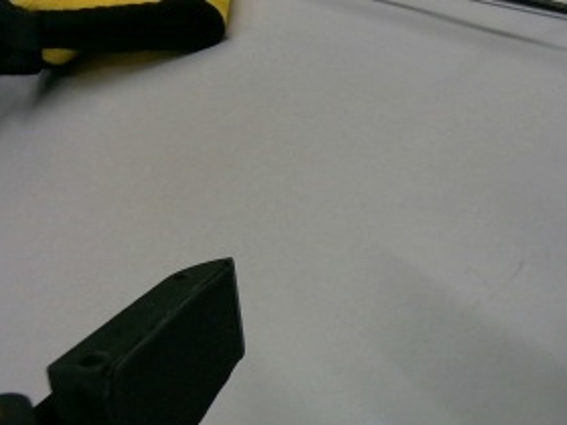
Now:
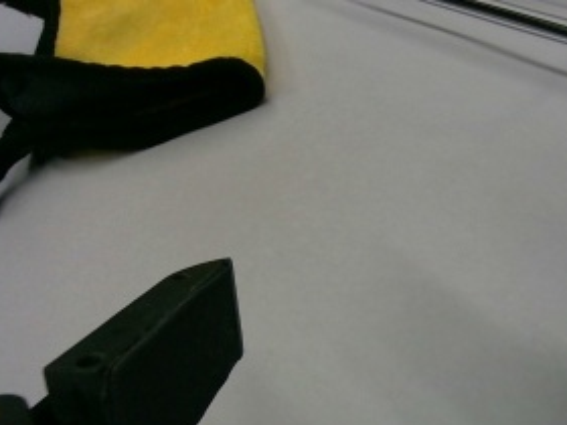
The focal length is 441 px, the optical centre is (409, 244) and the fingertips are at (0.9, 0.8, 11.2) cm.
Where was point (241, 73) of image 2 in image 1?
[203, 12]
